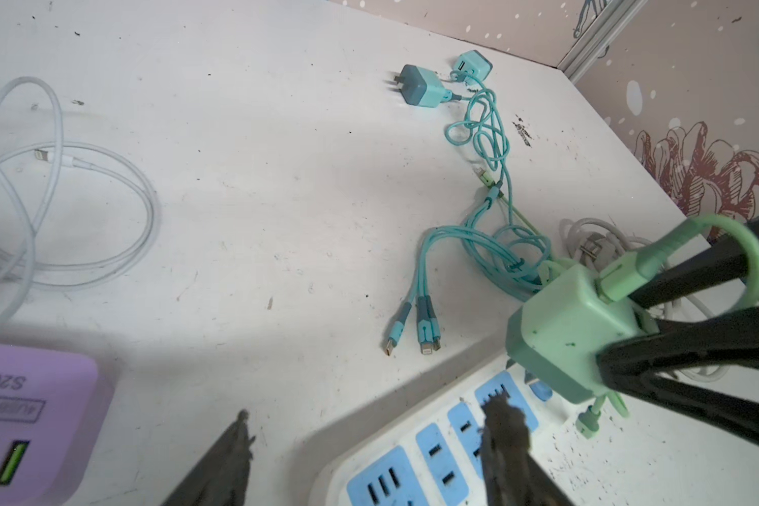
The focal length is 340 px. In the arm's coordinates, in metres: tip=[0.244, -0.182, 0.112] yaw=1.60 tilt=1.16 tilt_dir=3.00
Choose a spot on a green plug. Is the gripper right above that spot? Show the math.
Green plug: pixel (564, 332)
Where the gripper would land: (282, 478)
Error right in the image ≈ 0.086 m
Error up in the image ≈ 0.039 m
Image right, in the arm's axes = (cos(yaw), sin(yaw)) = (cos(1.60), sin(1.60)) = (-0.029, 1.000)
Image up, in the arm's axes = (-sin(yaw), cos(yaw)) = (-1.000, -0.029)
Move = error right * image right + error up * image up = 0.086 * (-0.029, 1.000) + 0.039 * (-1.000, -0.029) = (-0.041, 0.085) m
New position = tip + move = (0.244, -0.182) + (-0.041, 0.085) = (0.203, -0.097) m
Distance to move = sqrt((-0.041)^2 + 0.085^2) = 0.094 m
Lined up (within 0.02 m)? 0.094 >= 0.02, so no
